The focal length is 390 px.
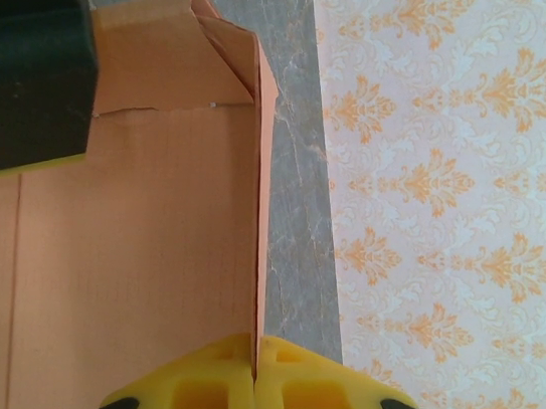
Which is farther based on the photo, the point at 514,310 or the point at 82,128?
the point at 514,310

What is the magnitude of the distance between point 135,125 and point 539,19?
30.5cm

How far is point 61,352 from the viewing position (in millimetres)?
132

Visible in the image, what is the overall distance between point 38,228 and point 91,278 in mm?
25

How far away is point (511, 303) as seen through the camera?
1.110 ft

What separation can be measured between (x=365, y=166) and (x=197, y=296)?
11.13 inches

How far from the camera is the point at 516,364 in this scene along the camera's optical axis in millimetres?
347

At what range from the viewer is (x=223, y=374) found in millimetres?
72

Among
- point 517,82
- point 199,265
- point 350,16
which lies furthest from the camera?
point 350,16

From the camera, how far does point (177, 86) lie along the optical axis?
0.369ft

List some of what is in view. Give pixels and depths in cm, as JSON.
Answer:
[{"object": "paper box", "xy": [134, 270], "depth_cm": 12.7}]

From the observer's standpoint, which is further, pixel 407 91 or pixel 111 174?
pixel 407 91

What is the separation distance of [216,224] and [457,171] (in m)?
0.278

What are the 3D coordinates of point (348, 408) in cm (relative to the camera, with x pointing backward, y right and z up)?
(-6.3, 1.2, -3.3)

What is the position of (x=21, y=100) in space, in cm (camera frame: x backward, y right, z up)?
(-6.1, -4.0, 1.7)

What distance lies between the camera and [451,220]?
0.348 meters

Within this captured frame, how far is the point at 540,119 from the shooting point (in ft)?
0.986

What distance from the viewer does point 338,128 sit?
38.0 cm
